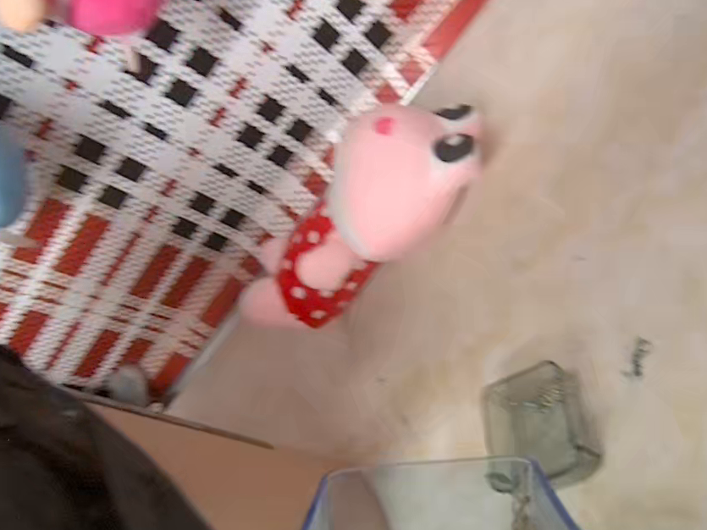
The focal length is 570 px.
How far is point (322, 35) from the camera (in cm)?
48.7
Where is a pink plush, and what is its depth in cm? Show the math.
Position in the image: (404, 154)
Edge pixels: (289, 326), (442, 109)
Apparent size = sqrt((442 - 289)^2 + (326 - 109)^2) = 266 px
Real size ≈ 18.2 cm
Distance = focal length * real size / apparent size = 570 * 18.2 / 266 = 39.0 cm
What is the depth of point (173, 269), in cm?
57.4
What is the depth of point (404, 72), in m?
0.53
